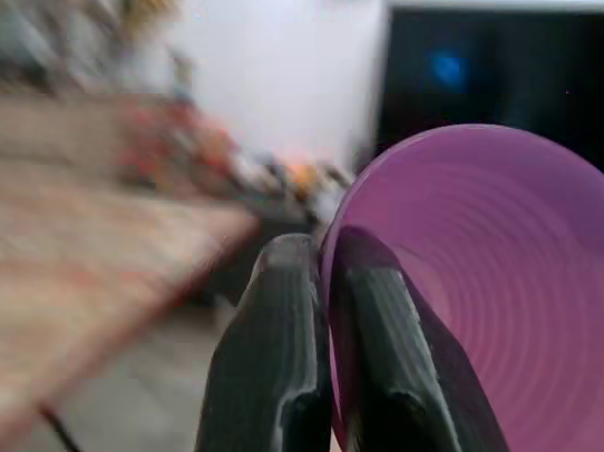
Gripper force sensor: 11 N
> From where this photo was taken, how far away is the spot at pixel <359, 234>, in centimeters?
8.7 cm from the camera.
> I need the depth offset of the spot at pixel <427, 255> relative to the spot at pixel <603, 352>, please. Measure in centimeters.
Approximately 2.7 cm.
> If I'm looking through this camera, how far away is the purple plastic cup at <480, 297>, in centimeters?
That's 13.4 cm.
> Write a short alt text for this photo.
A dark gripper pinches the rim of a purple cup in front of a blurry room.
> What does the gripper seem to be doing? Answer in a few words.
Holding a cup by its rim
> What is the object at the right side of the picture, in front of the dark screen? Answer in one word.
Cup
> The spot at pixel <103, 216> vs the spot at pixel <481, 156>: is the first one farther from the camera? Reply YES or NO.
YES
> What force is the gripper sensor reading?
The gripper force sensor reads 11 N.
